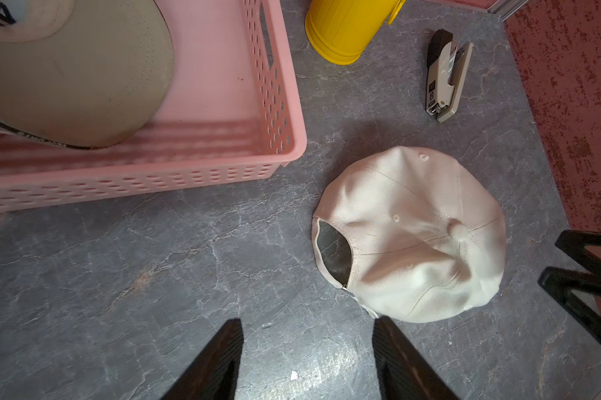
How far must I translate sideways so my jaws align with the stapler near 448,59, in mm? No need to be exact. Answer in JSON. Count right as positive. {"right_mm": 230}
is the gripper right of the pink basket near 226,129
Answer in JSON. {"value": true}
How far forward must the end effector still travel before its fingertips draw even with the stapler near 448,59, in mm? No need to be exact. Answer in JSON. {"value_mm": 366}
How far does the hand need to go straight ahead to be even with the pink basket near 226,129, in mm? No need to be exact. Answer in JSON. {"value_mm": 192}
